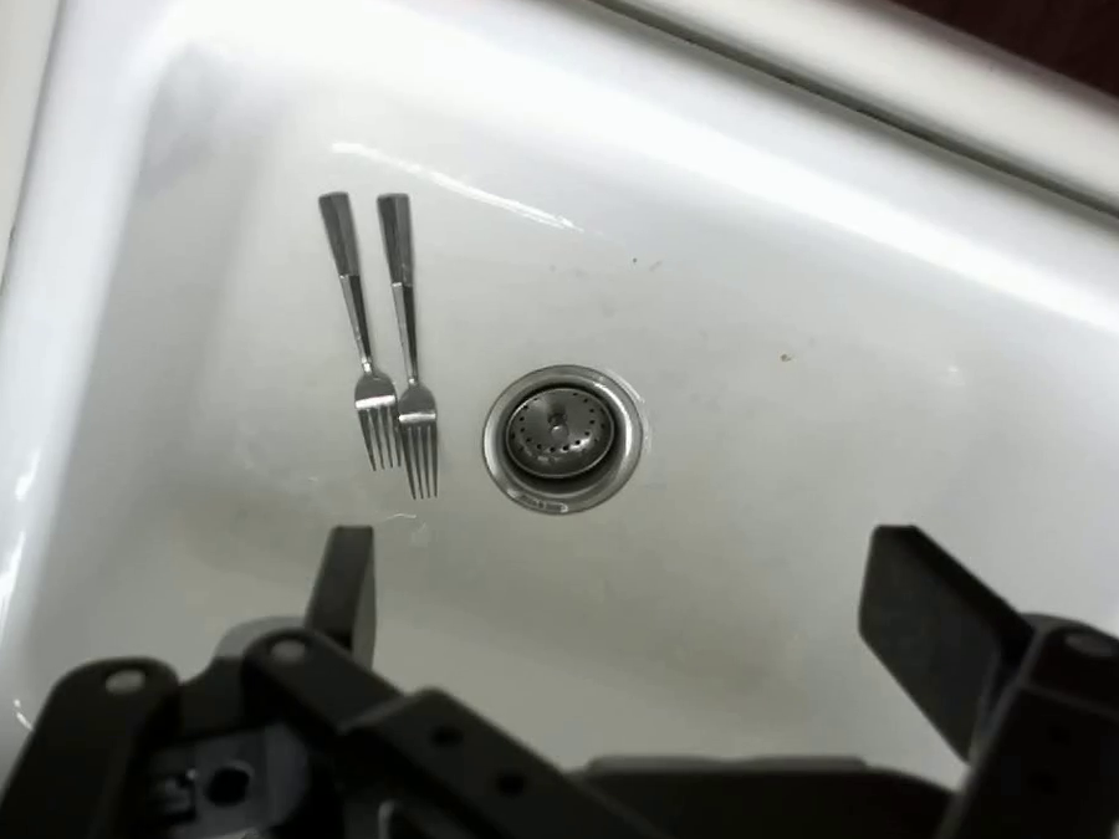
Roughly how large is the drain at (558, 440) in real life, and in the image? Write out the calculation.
Actual size ≈ 11.2 cm
Edges: (484, 440), (640, 440)
Size in the image = 640 - 484 = 156 px
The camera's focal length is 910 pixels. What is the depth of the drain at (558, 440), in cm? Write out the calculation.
Distance from the camera = focal length * actual size / size in the image = 910 * 11.2 / 156 = 65.3 cm
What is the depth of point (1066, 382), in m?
0.61
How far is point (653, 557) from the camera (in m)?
0.68
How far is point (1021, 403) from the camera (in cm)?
62.5
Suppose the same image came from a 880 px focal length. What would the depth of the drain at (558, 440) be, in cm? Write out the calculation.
Distance from the camera = focal length * actual size / size in the image = 880 * 11.2 / 156 = 63.2 cm
